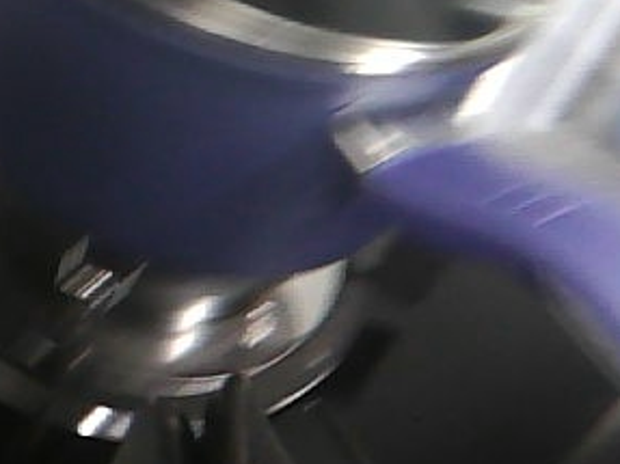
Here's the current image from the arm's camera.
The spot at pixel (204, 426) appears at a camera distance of 11 cm.
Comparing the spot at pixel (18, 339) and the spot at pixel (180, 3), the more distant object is the spot at pixel (18, 339).
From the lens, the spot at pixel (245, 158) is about 25 cm away.
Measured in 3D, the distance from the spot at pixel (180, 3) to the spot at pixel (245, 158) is 4 cm.
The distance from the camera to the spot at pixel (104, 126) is 25 cm.
